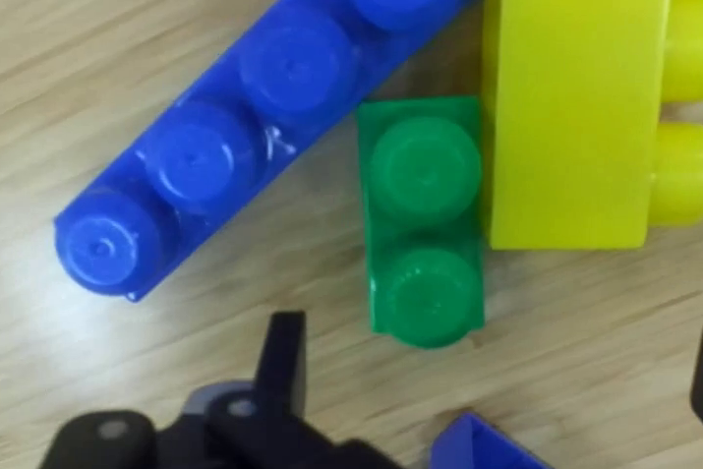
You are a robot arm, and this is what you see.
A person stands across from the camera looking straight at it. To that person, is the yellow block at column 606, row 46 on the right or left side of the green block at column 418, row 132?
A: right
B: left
B

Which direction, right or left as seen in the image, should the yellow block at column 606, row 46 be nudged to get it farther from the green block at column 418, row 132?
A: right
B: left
A

